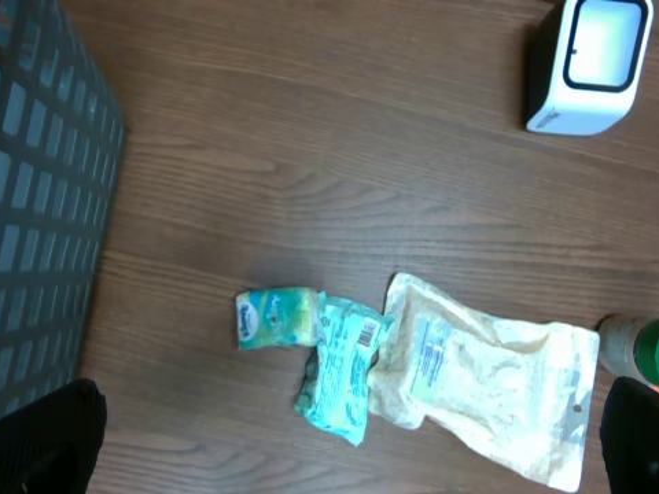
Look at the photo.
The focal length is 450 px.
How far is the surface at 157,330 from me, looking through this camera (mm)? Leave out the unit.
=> 436
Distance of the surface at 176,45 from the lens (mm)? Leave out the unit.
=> 454
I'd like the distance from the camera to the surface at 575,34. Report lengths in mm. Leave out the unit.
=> 404
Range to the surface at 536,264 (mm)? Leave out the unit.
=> 470
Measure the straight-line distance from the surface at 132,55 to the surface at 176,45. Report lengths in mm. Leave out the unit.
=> 44
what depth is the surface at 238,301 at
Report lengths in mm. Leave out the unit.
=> 420
